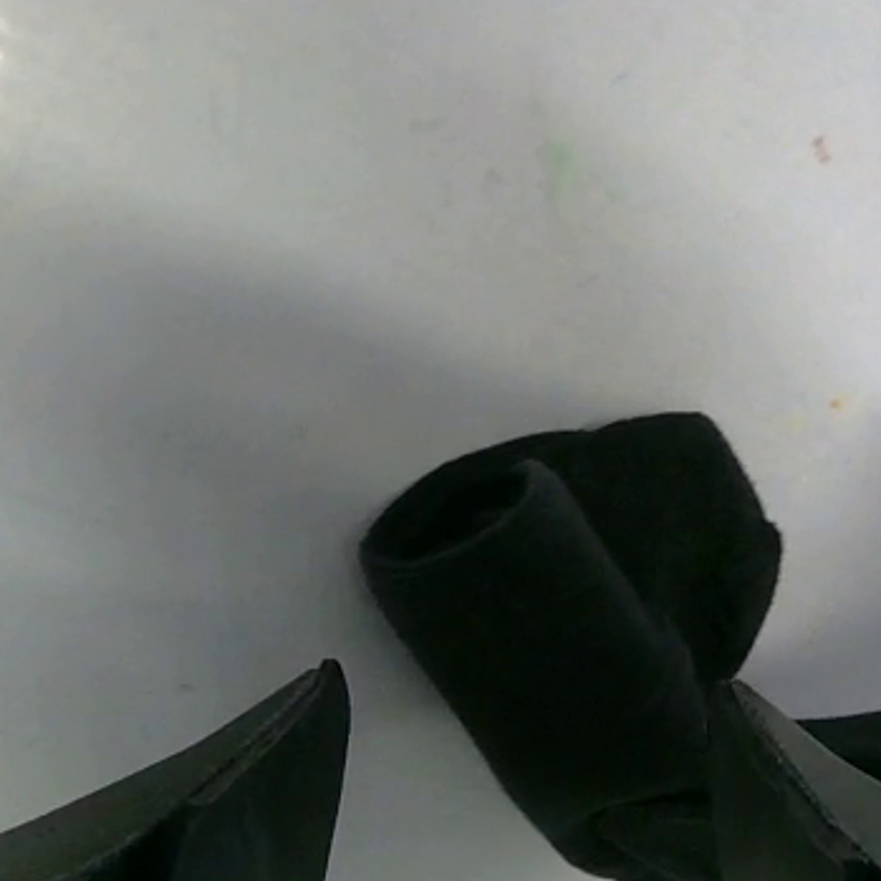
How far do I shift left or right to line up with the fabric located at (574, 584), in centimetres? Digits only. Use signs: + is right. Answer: 0.7
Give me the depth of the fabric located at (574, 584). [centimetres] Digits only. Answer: 17.3
